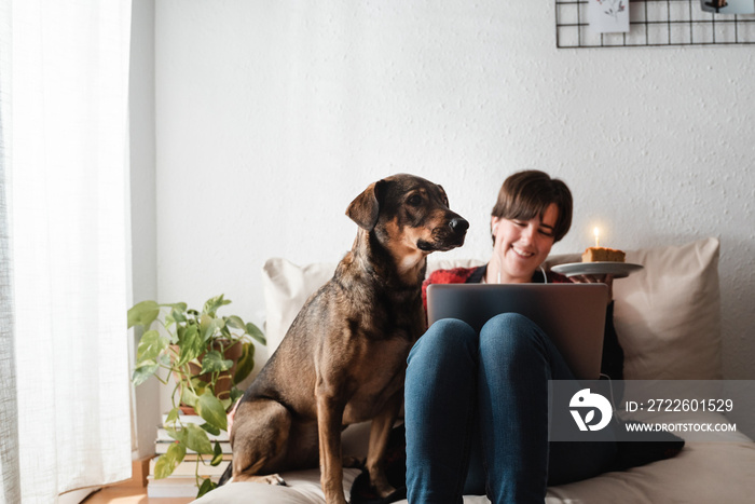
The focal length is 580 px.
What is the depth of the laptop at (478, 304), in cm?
118.6
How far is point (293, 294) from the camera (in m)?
1.80
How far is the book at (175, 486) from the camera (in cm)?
191.7
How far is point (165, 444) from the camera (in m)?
1.91
